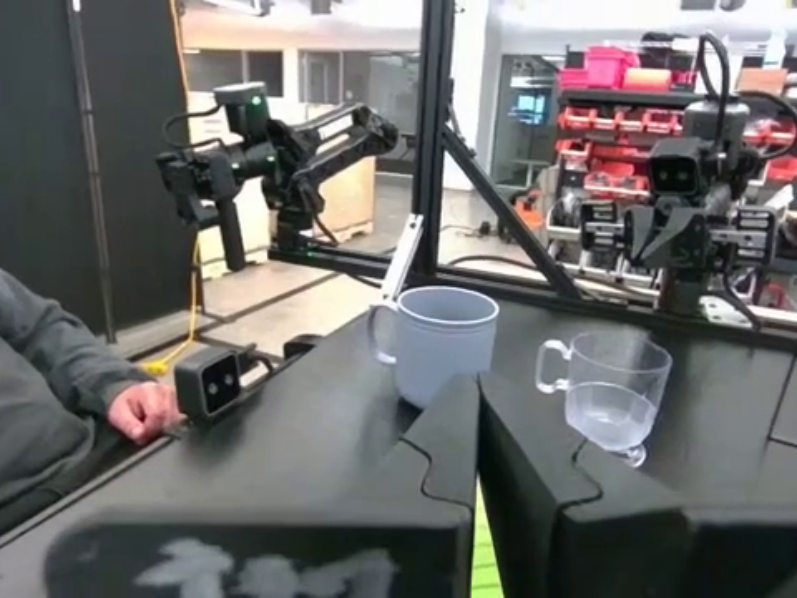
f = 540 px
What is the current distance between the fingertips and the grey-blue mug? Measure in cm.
Approximately 31.8 centimetres
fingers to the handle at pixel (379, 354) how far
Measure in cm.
Approximately 44.7 centimetres
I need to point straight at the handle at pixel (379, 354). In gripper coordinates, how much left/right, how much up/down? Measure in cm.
Left: 5.3 centimetres and down: 18.6 centimetres
